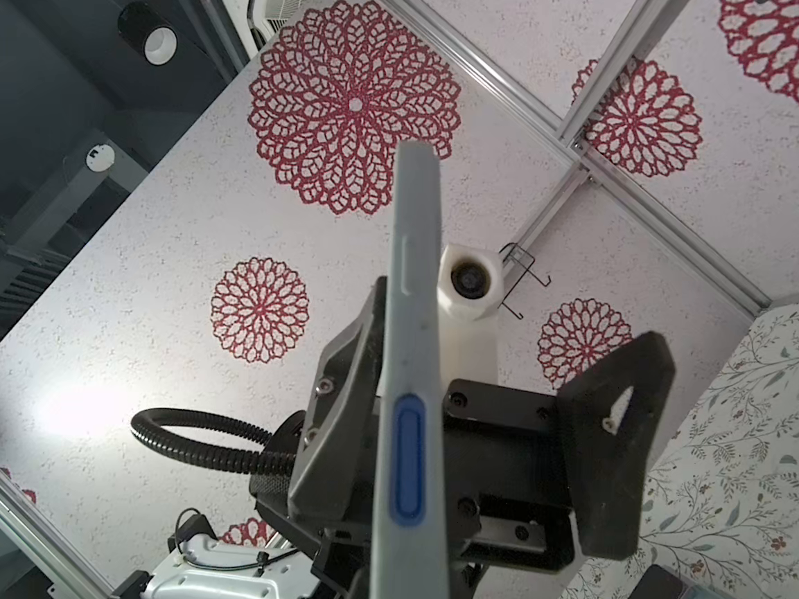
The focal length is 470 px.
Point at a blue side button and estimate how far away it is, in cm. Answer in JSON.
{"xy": [409, 409], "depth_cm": 7.8}
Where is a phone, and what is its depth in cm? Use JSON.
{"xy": [658, 591], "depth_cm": 52.0}
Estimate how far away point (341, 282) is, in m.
0.808
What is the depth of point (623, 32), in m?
0.571
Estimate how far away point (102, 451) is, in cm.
77.0
